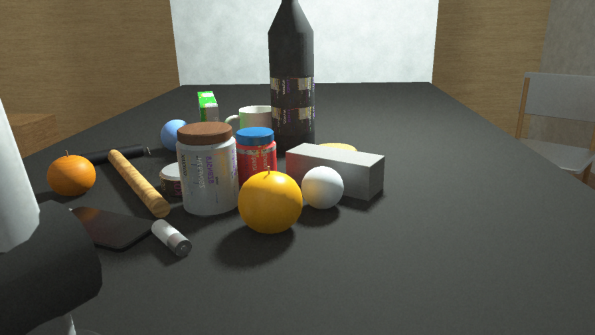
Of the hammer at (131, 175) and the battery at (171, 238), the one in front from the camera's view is the battery.
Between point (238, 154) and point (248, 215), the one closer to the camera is point (248, 215).
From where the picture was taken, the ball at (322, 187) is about 55.3 cm away.
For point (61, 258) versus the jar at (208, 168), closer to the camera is point (61, 258).
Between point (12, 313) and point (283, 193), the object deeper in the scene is point (283, 193).
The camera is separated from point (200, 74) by 173.9 cm.
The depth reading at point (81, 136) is 99.5 cm.
